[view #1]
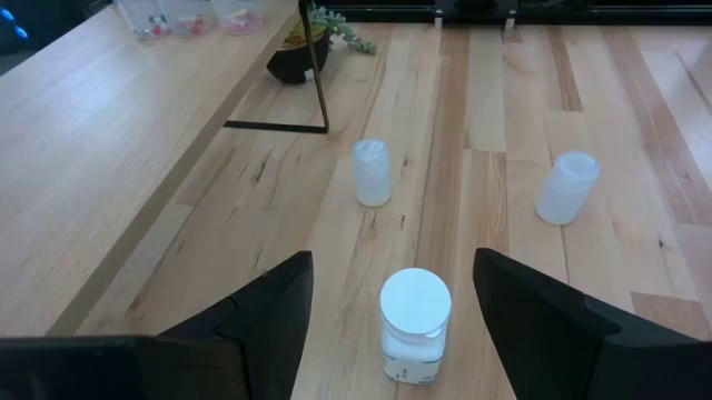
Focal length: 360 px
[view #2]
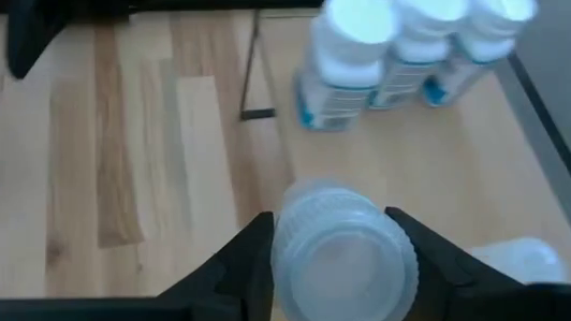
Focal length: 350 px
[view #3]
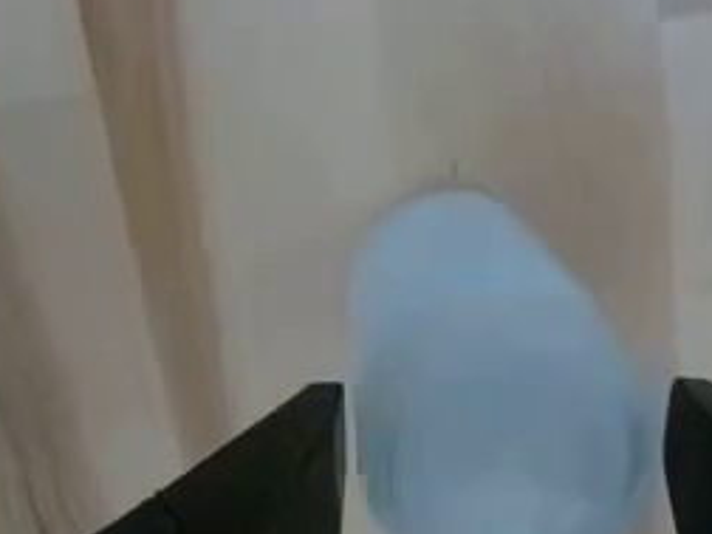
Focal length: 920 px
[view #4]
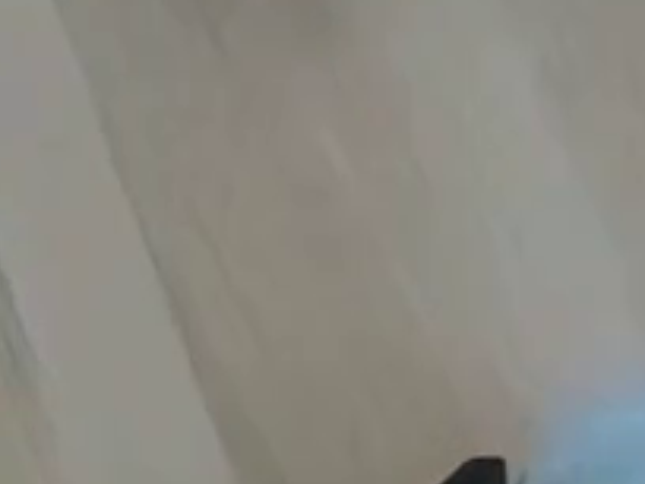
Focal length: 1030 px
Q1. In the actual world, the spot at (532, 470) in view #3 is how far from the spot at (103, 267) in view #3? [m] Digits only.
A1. 0.083

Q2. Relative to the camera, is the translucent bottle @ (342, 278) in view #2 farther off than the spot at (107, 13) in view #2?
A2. No.

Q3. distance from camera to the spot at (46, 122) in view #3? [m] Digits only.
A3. 0.143

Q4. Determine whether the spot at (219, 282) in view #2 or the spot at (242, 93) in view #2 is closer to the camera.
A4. spot at (219, 282) in view #2

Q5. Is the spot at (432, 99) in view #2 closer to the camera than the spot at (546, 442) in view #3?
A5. No.

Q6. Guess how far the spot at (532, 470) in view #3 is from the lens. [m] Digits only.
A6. 0.096

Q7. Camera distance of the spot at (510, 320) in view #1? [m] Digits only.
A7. 0.084

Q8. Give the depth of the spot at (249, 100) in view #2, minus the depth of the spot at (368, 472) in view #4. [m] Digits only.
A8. 0.282

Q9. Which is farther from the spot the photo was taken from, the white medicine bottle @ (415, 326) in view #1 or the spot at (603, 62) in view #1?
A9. spot at (603, 62) in view #1

